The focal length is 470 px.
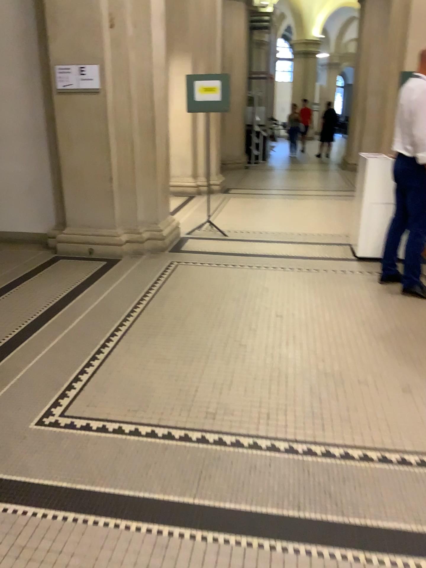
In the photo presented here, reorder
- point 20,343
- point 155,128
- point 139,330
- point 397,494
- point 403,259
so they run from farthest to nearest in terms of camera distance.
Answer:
point 155,128 > point 403,259 > point 139,330 > point 20,343 > point 397,494

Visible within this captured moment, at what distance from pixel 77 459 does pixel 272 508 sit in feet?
2.79

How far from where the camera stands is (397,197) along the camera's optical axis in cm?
389

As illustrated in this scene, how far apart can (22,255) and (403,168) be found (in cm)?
372

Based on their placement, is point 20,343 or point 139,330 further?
point 139,330

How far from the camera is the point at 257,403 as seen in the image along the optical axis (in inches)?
96.7

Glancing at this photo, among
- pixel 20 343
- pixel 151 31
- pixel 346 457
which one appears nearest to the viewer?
pixel 346 457

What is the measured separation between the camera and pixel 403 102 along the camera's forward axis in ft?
11.9

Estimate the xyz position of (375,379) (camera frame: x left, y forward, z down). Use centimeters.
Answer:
(-93, 270, 58)

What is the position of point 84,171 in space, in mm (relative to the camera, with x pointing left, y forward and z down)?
(1289, 4770, -1079)

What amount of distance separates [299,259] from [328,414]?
8.71 ft

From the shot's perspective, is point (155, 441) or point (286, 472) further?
point (155, 441)

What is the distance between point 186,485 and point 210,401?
612 mm

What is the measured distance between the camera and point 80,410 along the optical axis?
2.38 m

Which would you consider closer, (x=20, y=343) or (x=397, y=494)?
(x=397, y=494)

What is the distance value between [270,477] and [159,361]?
3.64ft

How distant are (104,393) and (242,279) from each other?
6.68 feet

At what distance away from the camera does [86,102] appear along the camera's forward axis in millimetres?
4500

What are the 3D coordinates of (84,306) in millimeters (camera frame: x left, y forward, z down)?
(986, 3650, 219)

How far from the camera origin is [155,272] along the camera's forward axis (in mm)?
4398

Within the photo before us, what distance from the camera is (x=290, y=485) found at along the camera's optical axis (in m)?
1.91

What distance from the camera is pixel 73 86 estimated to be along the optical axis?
14.9 ft

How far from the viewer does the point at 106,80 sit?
448 centimetres
